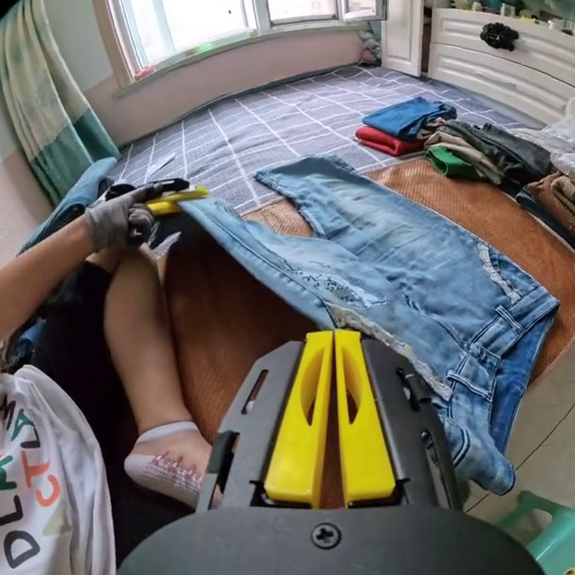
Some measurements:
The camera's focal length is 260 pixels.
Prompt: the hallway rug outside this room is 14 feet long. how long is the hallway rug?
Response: the hallway rug is 14 feet long.

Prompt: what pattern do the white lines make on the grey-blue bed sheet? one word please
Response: grid

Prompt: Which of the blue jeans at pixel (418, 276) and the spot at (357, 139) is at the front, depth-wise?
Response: Pretty sure it's the blue jeans at pixel (418, 276).

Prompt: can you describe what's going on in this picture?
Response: someone is sitting on a bed and handling a pair of light blue jeans spread out on a brown mat. there are piles of clothes nearby, a window with a curtain at the back, and a black and yellow gripper in the foreground.

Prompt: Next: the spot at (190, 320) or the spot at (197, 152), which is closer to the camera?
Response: The spot at (190, 320) is in front.

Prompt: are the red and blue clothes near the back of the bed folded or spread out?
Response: folded in a stack

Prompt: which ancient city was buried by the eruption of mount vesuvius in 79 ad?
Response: pompeii was buried when vesuvius erupted in 79 ad, along with nearby herculaneum.

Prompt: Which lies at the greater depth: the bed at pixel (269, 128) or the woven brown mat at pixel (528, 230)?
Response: That would be the bed.

